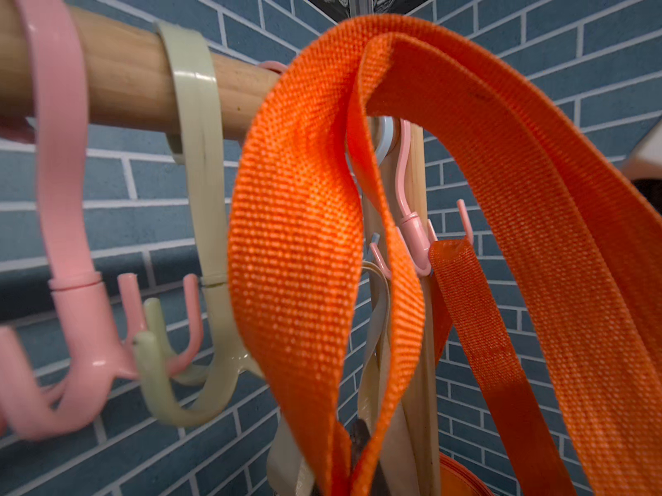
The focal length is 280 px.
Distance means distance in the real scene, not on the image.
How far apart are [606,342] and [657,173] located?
51 millimetres

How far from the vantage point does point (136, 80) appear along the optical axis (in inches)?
3.68

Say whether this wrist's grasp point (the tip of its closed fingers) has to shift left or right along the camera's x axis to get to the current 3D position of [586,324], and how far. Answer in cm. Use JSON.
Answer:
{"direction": "right", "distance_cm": 8.1}

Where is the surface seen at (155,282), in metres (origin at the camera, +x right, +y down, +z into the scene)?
(-0.180, 0.035, 0.300)

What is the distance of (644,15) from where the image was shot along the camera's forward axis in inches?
12.85

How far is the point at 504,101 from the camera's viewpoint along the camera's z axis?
0.091 meters

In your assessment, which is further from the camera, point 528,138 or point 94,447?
point 94,447

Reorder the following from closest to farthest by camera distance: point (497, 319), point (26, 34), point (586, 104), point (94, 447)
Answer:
point (26, 34), point (497, 319), point (94, 447), point (586, 104)

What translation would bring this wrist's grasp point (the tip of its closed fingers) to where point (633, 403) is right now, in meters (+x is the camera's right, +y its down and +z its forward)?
(0.093, -0.009, -0.010)

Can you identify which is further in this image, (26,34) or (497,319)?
(497,319)

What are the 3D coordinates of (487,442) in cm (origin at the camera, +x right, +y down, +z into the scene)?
(31.8, 37.0, 52.3)

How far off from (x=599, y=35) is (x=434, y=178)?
26.0 cm

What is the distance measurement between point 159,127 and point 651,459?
0.193 metres

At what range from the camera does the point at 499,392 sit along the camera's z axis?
15.2cm

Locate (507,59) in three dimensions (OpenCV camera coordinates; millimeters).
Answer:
(268, -266, 422)

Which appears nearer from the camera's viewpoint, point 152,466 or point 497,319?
point 497,319

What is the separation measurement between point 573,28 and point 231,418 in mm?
659

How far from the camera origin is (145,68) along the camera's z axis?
0.095m

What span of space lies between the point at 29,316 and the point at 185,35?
0.254 m

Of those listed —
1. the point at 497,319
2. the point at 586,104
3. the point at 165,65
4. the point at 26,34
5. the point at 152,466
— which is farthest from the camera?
the point at 586,104

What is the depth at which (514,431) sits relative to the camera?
0.150 m

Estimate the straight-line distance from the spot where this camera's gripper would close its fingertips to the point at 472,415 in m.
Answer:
0.591

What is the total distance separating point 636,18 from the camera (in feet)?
1.085

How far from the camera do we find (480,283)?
0.506ft

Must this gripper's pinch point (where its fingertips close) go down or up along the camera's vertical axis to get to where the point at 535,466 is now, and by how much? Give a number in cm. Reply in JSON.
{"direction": "down", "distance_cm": 6.2}

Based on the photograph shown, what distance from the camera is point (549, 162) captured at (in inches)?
3.54

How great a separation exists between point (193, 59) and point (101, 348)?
0.092 meters
